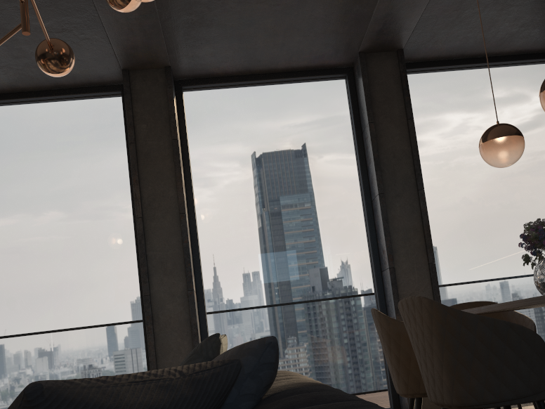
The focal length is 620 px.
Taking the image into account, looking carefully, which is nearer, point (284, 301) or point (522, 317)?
point (522, 317)

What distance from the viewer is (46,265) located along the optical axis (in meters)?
5.00

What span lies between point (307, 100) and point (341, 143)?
48 cm

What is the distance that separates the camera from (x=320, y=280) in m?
5.09

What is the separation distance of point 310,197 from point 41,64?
254 cm

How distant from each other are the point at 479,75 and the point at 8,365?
182 inches

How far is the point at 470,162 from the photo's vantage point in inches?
212

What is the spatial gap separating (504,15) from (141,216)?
3.20m

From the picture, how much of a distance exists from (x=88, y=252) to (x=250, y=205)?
4.46 feet

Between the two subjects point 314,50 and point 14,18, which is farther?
point 314,50

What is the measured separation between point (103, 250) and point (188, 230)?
2.40ft

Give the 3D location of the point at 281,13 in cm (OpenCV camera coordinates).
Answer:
(7, -133, 454)

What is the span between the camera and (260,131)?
5.35 metres

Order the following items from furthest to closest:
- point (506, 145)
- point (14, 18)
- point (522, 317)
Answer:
point (14, 18) → point (522, 317) → point (506, 145)

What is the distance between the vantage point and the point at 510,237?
17.2ft

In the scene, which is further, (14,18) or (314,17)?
(314,17)

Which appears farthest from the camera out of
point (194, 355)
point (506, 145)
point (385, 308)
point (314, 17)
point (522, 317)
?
point (385, 308)

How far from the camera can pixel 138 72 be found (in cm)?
513

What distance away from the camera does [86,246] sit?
16.6ft

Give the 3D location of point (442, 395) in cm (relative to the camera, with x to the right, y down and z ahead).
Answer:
(66, 74, 232)

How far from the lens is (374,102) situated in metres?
5.18

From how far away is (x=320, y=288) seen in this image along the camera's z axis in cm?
507

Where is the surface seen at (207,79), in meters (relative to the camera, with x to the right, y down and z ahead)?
(-0.54, -1.04, 5.39)
